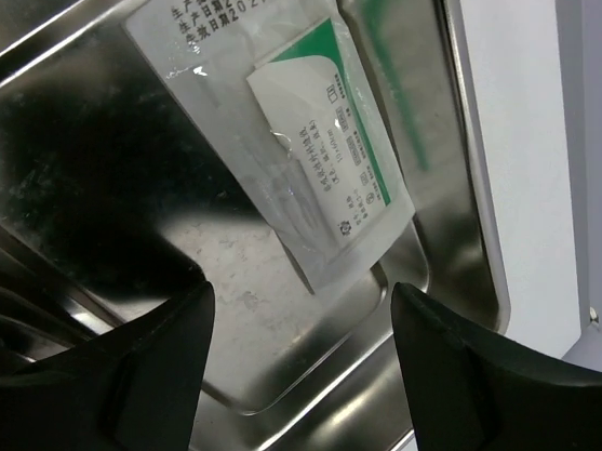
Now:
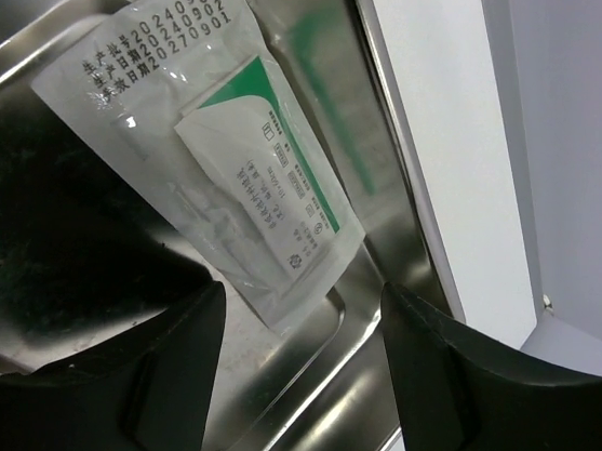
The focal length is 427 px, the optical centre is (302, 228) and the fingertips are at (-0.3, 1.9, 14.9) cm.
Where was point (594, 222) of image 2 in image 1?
out of view
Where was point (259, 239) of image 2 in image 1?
[313, 200]
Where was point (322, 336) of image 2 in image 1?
[362, 311]
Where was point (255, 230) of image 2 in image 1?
[310, 191]
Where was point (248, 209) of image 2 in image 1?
[306, 168]
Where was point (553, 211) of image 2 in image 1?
out of view
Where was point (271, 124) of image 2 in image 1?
[336, 87]
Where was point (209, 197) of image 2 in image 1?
[271, 151]
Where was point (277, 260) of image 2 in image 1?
[328, 224]
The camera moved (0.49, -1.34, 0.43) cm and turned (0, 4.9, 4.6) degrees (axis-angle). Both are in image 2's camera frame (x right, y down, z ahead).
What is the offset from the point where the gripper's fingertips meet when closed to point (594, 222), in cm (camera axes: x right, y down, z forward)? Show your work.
Same point in image 1: out of view, so can't triangulate
Estimated depth ≈ 30.0 cm
Right of the camera ≈ 20.8 cm
Down from the camera ≈ -0.5 cm
Offset = (right, down, depth) - fingertips = (20.8, -0.5, 30.0) - (-0.3, 1.9, 14.9) = (21.1, -2.4, 15.1) cm
Would the fingertips close on that exact spot? no
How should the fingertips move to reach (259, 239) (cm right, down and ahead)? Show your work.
Same point in image 1: (313, 200)
Lens distortion: small
Without the rotation = (313, 200) rotated by (0, -4.9, -4.6) degrees = (274, 201)
Disparity in y = 201 - 239 = -38 px
Pixels from centre = 201 - 228 = -27 px
Depth = (focal length · move down - pixels from centre · move ahead) / disparity = (427 · (-1.34) - (-27) · 0.43) / (-38) = (-572.18 - (-11.61)) / (-38) = -560.57 / (-38) = 14.8 cm
Right of the camera = (x - centre x) · depth / focal length = (259 - 302) · 14.8 / 427 = -1.5 cm
Down from the camera = (y - centre y) · depth / focal length = (239 - 228) · 14.8 / 427 = 0.4 cm
Offset = (right, down, depth) - fingertips = (-1.5, 0.4, 14.8) - (-0.3, 1.9, 14.9) = (-1.2, -1.5, -0.1) cm
Would the fingertips close on that exact spot? maybe
